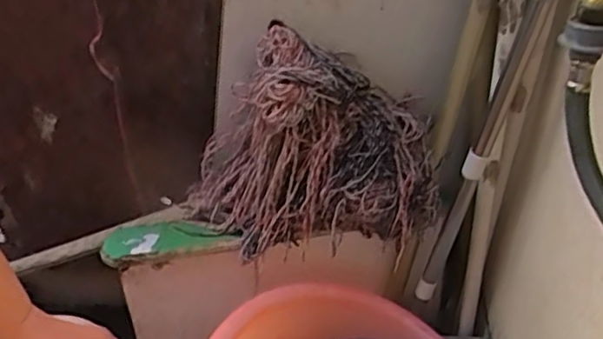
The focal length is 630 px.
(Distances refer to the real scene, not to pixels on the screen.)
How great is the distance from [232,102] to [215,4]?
142 mm

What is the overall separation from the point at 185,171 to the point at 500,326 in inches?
22.18

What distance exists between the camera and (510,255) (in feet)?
3.230

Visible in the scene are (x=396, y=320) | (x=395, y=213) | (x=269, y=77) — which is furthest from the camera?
(x=396, y=320)

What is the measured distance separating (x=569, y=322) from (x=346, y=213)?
312 millimetres

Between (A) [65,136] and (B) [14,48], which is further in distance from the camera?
(A) [65,136]

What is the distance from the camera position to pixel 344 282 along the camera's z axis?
0.967 m

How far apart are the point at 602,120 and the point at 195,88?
1.884 feet

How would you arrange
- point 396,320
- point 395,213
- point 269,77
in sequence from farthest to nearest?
point 396,320
point 395,213
point 269,77

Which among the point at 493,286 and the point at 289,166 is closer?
the point at 289,166

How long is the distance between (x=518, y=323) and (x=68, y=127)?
77.1 centimetres

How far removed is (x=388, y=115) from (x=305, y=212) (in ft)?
0.565

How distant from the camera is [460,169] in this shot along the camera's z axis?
841mm

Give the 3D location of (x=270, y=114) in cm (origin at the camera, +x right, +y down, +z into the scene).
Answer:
(-3.7, -6.6, 75.9)

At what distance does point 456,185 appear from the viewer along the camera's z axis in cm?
87.4

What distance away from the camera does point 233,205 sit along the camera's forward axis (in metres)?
0.913

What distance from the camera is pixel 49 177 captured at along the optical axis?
1.093 metres

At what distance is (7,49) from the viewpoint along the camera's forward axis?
0.937 m

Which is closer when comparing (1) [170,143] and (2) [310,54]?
(2) [310,54]

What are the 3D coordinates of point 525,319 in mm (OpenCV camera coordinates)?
(335, 224, 942)

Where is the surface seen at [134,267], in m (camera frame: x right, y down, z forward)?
(-0.254, 0.149, 0.958)

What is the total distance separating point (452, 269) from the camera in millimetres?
1008

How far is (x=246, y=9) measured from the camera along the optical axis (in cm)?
82.9
